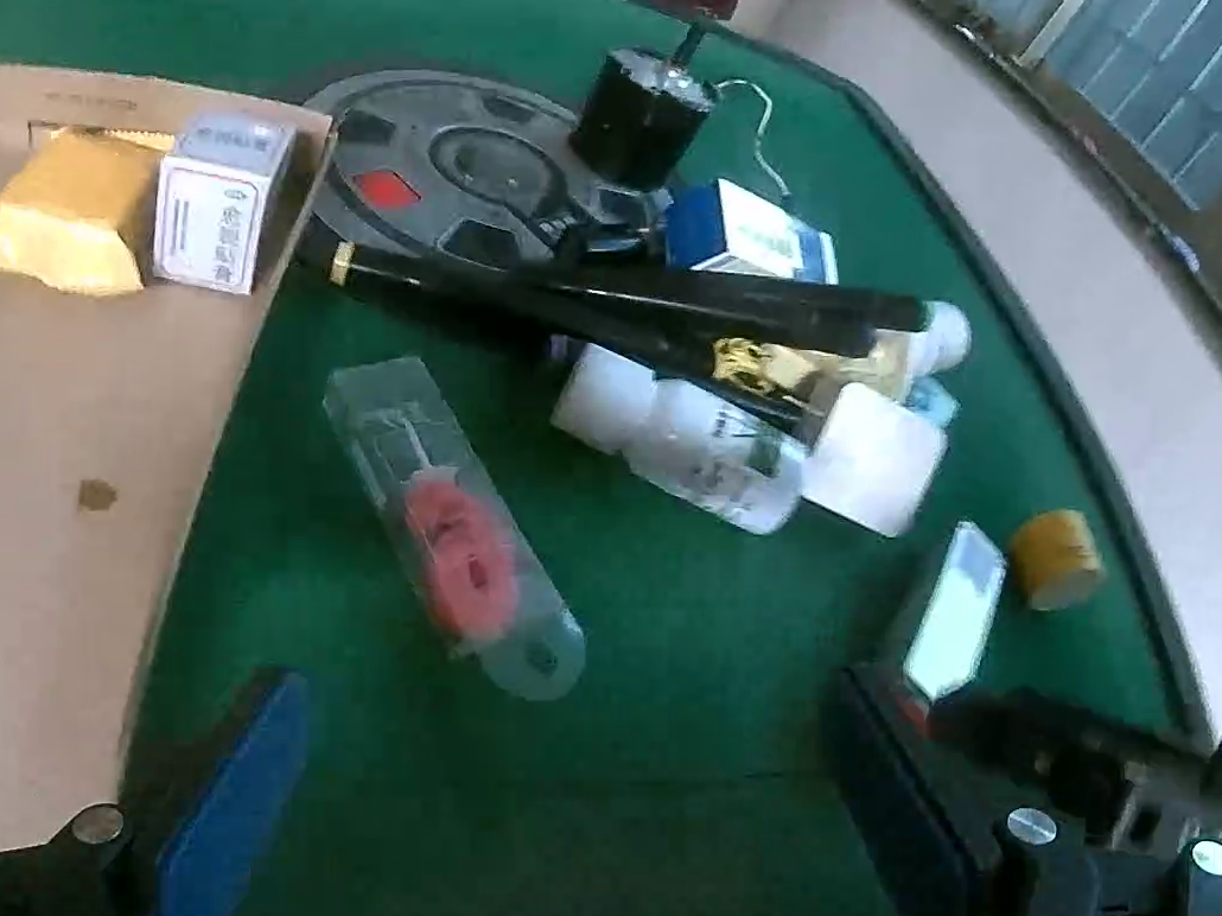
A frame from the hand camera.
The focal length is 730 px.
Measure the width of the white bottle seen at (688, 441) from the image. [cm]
3.2 cm
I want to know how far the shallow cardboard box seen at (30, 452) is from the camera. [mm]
151 mm
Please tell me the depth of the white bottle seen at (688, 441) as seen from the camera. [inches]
8.1 in
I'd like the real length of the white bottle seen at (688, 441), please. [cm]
8.0 cm
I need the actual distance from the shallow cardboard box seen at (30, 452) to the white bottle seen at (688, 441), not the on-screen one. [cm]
18.2 cm
